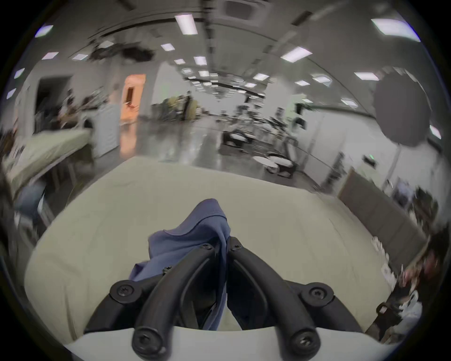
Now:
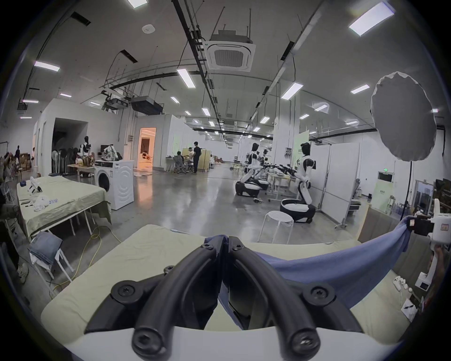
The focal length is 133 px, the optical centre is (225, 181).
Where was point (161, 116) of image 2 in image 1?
[151, 62]
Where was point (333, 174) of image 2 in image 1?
[319, 142]
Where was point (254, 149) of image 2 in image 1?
[245, 101]
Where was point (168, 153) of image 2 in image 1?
[153, 101]
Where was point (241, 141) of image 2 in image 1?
[230, 96]
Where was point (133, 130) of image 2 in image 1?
[120, 78]
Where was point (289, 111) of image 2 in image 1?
[287, 74]
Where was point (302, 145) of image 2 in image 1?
[296, 104]
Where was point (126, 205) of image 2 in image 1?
[110, 151]
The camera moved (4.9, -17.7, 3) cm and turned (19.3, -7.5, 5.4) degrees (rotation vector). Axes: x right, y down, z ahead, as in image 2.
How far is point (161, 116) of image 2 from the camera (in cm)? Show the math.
Match in image 1: (151, 62)
Lens distortion: too large to triangulate
Depth by eye ≈ 615.4 cm
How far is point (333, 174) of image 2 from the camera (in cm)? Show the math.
Match in image 1: (319, 142)
Lens distortion: too large to triangulate
Depth by eye ≈ 256.5 cm
